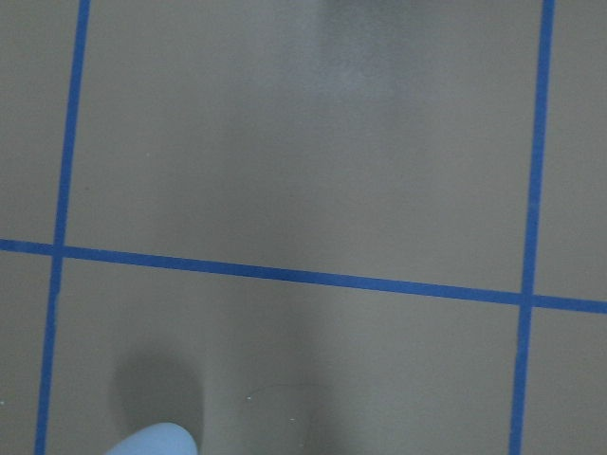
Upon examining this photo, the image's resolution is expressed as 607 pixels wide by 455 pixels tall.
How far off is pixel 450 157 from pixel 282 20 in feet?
0.615

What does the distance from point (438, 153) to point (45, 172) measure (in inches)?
13.55

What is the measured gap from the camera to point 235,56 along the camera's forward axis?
38.0cm

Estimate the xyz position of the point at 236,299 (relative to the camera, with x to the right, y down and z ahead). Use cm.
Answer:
(-5.8, 6.3, 37.7)

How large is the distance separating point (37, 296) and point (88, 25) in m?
0.245

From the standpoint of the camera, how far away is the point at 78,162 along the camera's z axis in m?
0.386

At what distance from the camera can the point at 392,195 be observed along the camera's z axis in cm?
37.2

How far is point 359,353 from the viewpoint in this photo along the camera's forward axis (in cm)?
37.1

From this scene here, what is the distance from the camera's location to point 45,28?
38.9cm

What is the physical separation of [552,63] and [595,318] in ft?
0.709

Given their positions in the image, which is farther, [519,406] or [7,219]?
[7,219]

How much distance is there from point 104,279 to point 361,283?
0.223 meters

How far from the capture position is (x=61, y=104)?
38.7 centimetres

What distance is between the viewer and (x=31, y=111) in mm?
388

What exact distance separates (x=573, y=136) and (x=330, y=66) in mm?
212

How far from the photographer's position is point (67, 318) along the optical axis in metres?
0.383

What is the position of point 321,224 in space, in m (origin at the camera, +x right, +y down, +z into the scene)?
(0.015, -0.002, 0.374)

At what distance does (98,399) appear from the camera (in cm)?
38.0

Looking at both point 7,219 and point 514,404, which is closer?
point 514,404

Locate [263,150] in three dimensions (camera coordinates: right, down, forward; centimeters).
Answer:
(-3.5, -6.5, 37.8)
